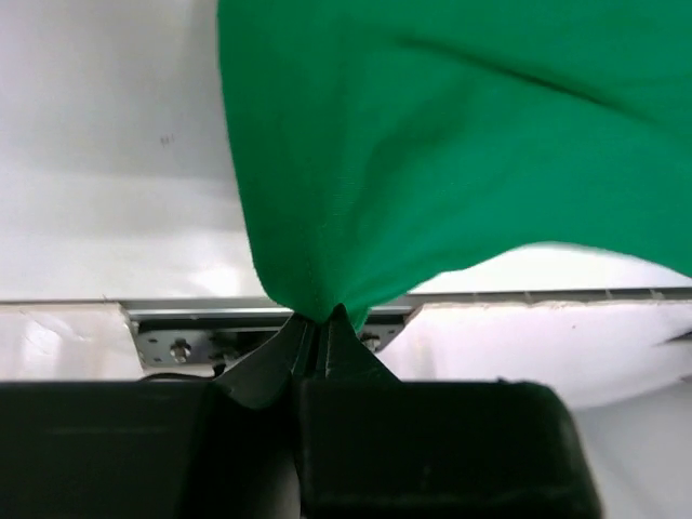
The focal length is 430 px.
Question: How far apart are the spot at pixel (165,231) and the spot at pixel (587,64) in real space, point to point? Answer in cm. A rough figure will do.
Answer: approx. 19 cm

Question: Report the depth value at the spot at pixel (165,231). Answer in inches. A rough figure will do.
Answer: approx. 8 in

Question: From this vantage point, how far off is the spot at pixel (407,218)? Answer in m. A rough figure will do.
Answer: approx. 0.20 m

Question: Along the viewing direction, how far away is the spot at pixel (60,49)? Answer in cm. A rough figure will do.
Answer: approx. 12 cm

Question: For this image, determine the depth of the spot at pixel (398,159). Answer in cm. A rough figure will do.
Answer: approx. 17 cm

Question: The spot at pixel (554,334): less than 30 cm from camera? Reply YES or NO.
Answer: NO

